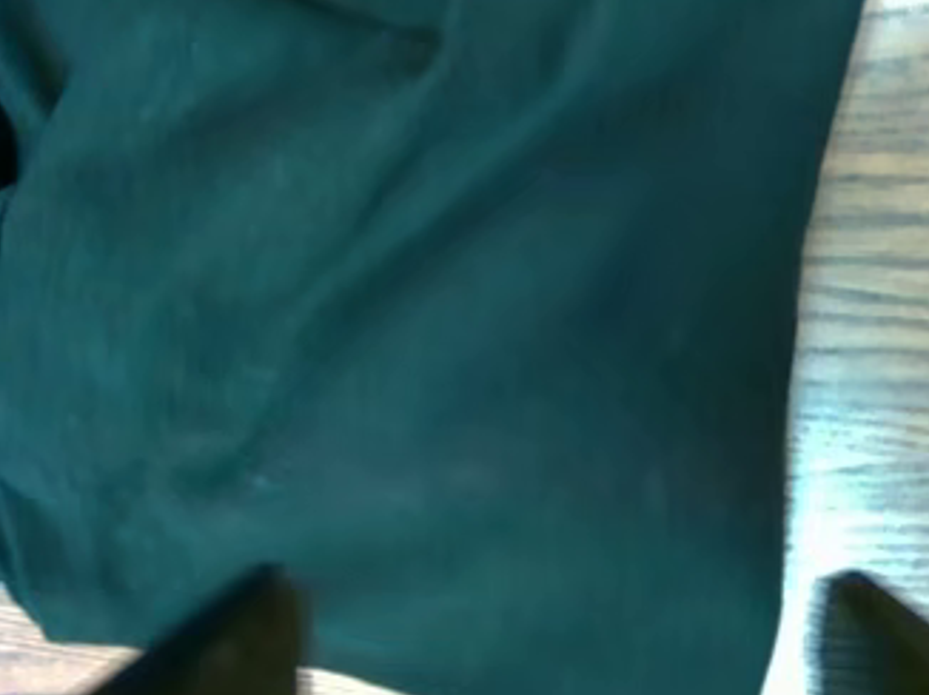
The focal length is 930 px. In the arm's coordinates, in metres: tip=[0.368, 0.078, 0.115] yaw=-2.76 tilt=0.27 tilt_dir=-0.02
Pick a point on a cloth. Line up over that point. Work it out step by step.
Cloth: at (252, 166)
Spot straight below the gripper: (688, 275)
Gap right in the picture ≈ -0.096 m
Gap up in the picture ≈ 0.021 m
Picture right, in the arm's axes = (cos(yaw), sin(yaw)) = (cos(-2.76), sin(-2.76)) = (-0.928, -0.372)
Picture up, in the arm's axes = (-sin(yaw), cos(yaw)) = (0.372, -0.928)
Move = gap right × picture right + gap up × picture up = -0.096 × (-0.928, -0.372) + 0.021 × (0.372, -0.928) = (0.097, 0.016) m
New position = tip + move = (0.368, 0.078) + (0.097, 0.016) = (0.465, 0.094) m
Length of the move = √(0.097² + 0.016²) = 0.098 m
Lined up to begin with (within 0.02 m)? 0.098 ≥ 0.02, so no
